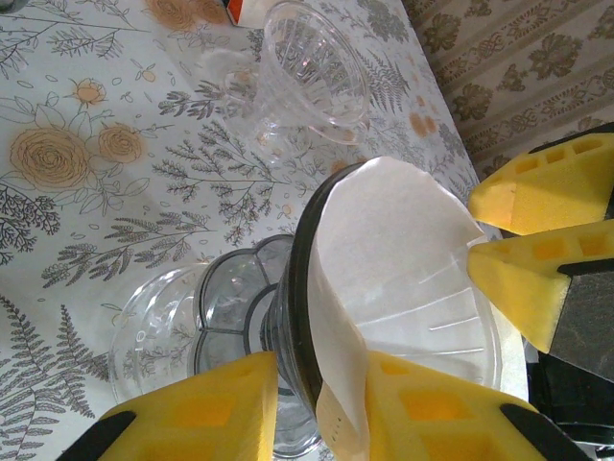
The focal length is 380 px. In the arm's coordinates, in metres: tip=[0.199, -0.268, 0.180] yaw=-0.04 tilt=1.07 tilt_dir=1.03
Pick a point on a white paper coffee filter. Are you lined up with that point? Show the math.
White paper coffee filter: at (395, 235)
Going straight down, the gripper lands at: (317, 368)
Offset right in the picture ~ 0.049 m
Offset up in the picture ~ 0.053 m
Picture right, in the arm's axes = (cos(yaw), sin(yaw)) = (cos(-0.04), sin(-0.04)) = (0.999, -0.040)
Picture up, in the arm's axes = (-sin(yaw), cos(yaw)) = (0.040, 0.999)
Move = offset right * picture right + offset up * picture up = 0.049 * (0.999, -0.040) + 0.053 * (0.040, 0.999) = (0.051, 0.051) m
Target = tip + move = (0.199, -0.268) + (0.051, 0.051) = (0.250, -0.217) m
Distance to move = sqrt(0.051**2 + 0.051**2) = 0.072 m
Lined up (within 0.02 m)? 0.072 >= 0.02, so no
